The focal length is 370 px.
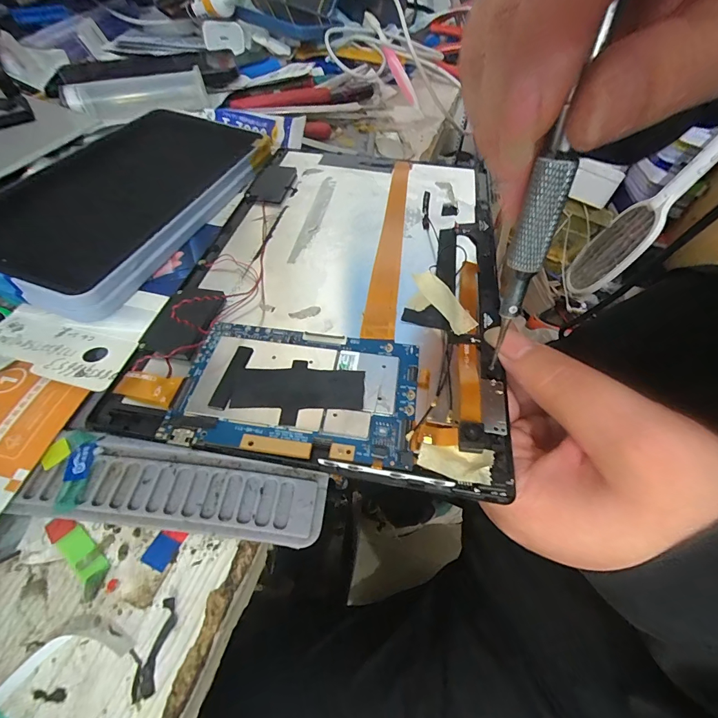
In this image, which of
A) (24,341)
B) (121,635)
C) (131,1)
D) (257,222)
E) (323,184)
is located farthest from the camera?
(131,1)

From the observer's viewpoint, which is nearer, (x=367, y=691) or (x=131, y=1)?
(x=367, y=691)

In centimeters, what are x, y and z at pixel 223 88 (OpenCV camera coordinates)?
(-12.0, -24.1, 32.5)

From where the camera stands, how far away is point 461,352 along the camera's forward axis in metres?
0.160

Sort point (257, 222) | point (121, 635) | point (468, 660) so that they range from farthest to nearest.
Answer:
point (468, 660)
point (257, 222)
point (121, 635)

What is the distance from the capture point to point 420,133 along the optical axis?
0.335 meters

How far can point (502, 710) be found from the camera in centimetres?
26.5

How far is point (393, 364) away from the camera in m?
0.152

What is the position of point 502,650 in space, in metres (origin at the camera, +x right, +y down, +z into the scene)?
(0.111, 0.225, 0.282)

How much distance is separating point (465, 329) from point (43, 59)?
1.609 ft

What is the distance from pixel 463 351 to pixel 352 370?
0.050 meters

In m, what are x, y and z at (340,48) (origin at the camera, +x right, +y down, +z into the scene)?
(-0.021, -0.349, 0.411)

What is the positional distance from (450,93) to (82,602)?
527 millimetres

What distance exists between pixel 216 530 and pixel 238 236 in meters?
0.155

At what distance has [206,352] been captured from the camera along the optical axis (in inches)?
6.20

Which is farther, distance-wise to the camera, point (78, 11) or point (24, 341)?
point (78, 11)

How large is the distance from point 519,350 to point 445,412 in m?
0.042

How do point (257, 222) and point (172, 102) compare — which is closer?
point (257, 222)

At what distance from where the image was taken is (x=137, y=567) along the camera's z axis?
12.6 centimetres

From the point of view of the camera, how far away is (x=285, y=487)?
141 millimetres

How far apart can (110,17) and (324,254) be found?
0.446m

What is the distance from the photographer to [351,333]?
16.6cm

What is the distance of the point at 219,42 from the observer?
403 mm
